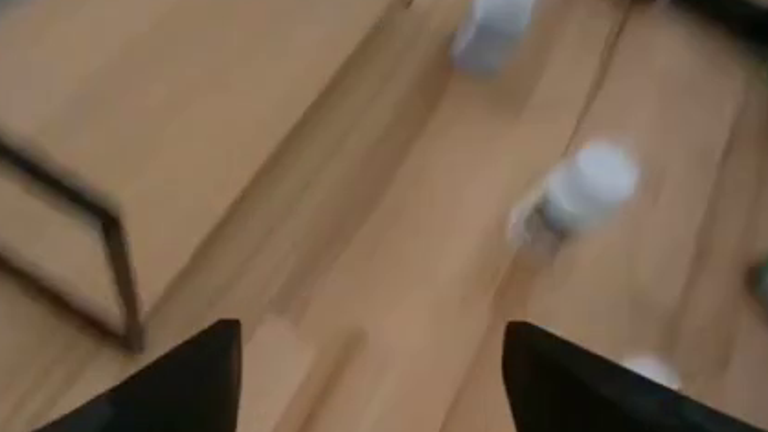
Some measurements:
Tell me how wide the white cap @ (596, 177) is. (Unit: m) 0.044 m
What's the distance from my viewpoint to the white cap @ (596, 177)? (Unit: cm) 37.8 cm
